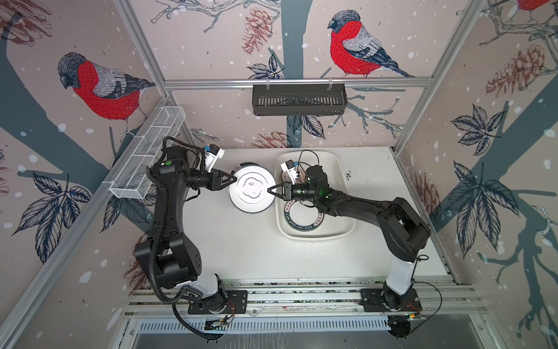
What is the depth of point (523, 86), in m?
0.57
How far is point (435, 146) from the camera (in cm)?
93.6
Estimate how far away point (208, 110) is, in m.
1.08
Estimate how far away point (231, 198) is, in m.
0.77
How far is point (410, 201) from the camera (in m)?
1.02
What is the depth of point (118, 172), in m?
0.67
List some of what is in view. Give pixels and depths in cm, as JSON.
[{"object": "horizontal aluminium frame bar", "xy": [170, 83], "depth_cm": 94.1}, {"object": "black hanging wire basket", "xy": [267, 101], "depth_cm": 95.5}]
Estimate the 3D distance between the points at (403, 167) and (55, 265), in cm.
141.8
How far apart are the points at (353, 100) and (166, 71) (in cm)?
86.7
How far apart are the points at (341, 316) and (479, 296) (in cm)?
50.3
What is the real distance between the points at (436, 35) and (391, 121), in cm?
41.5
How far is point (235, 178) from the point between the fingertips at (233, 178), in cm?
2.1
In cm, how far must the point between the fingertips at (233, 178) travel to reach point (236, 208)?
11.0
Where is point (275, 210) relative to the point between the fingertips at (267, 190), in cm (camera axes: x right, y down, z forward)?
2.8, 9.2, 8.4
